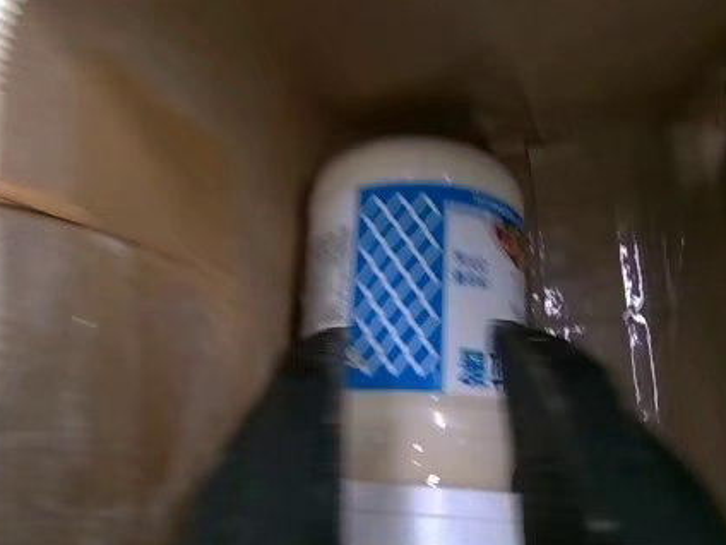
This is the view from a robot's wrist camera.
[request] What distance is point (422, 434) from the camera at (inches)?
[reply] approx. 4.2 in
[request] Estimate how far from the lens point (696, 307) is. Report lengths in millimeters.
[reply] approx. 141 mm
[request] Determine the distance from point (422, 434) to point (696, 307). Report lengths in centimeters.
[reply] approx. 7.2 cm
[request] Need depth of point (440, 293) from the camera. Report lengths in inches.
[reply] approx. 4.8 in
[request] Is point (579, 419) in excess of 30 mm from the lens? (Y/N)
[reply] Y
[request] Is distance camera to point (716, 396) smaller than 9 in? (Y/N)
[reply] Y
